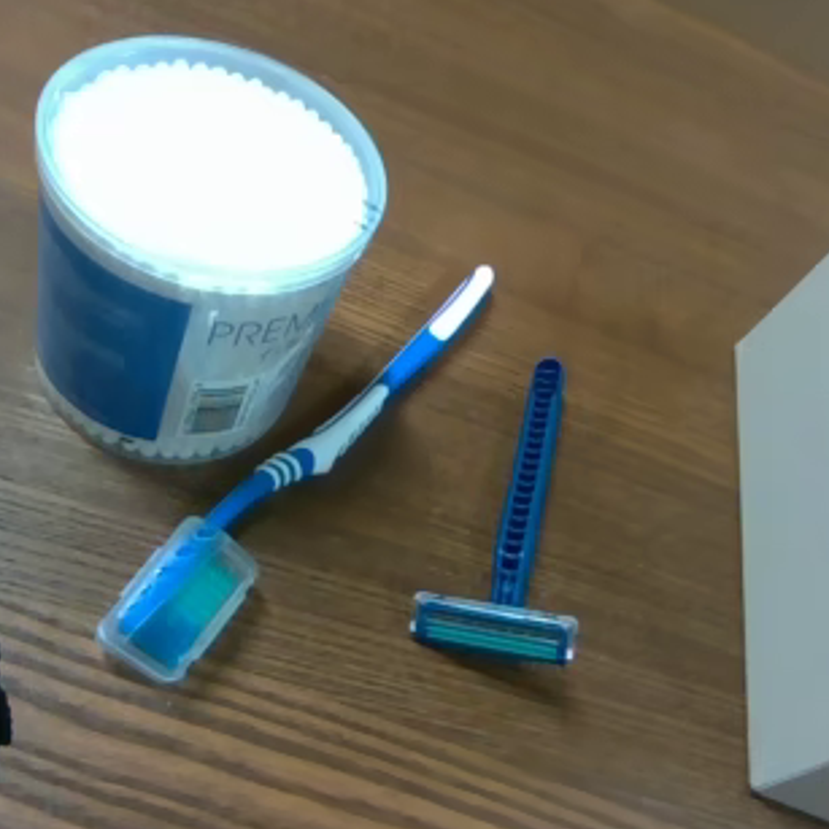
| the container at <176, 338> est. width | 7.1 cm |
